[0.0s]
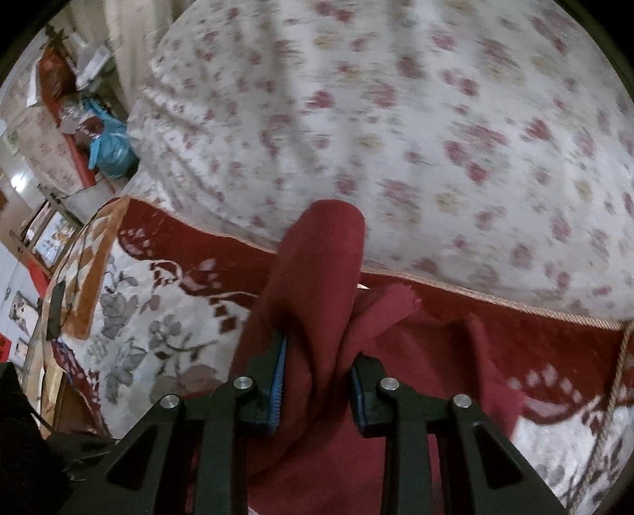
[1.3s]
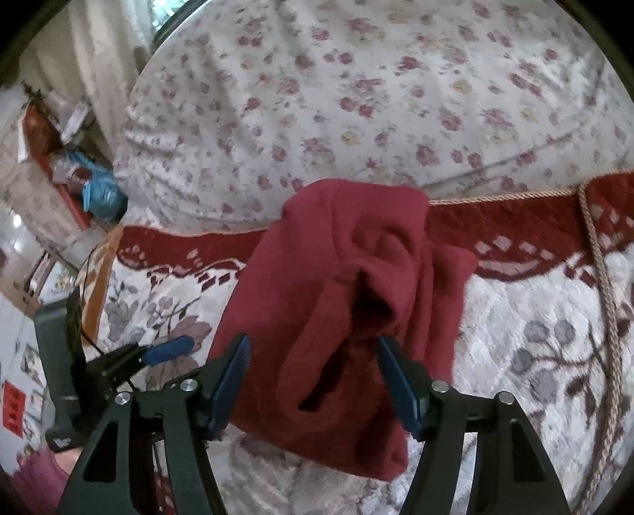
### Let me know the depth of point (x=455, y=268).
0.174 m

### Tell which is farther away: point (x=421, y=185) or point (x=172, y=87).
point (x=172, y=87)

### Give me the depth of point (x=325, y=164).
0.331 m

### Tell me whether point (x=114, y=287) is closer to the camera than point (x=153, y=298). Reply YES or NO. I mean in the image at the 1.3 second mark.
NO

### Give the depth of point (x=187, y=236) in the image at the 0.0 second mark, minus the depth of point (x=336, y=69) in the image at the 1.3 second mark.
0.226 m

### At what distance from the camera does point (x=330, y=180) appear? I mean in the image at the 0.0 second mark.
0.283 m

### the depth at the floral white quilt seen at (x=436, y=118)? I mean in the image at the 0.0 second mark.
0.192 m

